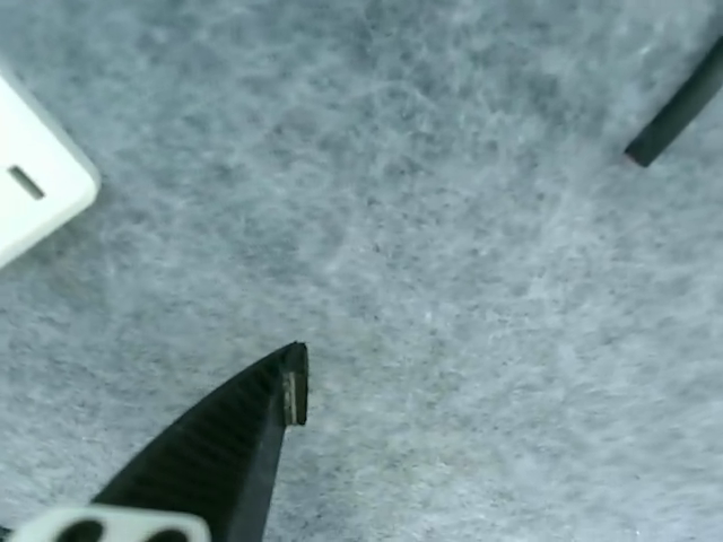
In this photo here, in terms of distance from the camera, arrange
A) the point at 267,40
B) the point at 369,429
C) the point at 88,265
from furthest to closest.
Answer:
the point at 369,429 > the point at 88,265 > the point at 267,40

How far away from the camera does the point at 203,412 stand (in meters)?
0.103

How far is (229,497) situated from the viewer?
0.276 feet

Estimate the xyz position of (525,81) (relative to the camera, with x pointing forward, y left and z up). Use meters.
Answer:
(0.105, -0.035, 0.038)

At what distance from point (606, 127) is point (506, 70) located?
0.025m

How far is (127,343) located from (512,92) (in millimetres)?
121

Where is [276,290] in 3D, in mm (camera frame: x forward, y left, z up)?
(135, 20, -6)

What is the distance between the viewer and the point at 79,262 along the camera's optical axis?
133 millimetres

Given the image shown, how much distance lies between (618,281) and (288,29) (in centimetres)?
9.9

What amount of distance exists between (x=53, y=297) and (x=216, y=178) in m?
0.060

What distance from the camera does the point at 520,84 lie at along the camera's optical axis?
106 millimetres

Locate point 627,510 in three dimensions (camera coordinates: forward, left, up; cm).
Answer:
(18.5, -9.8, -8.8)

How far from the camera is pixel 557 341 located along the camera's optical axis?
0.465ft

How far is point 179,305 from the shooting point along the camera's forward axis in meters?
0.139

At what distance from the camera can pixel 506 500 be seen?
0.600ft

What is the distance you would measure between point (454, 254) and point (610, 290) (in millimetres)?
42

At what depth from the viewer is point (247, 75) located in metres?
0.107

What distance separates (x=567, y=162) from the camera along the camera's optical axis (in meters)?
0.114

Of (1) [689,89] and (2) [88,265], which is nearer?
(1) [689,89]

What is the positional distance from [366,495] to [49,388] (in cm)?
11.1

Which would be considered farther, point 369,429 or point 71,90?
point 369,429

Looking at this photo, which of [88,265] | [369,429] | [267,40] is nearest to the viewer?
[267,40]
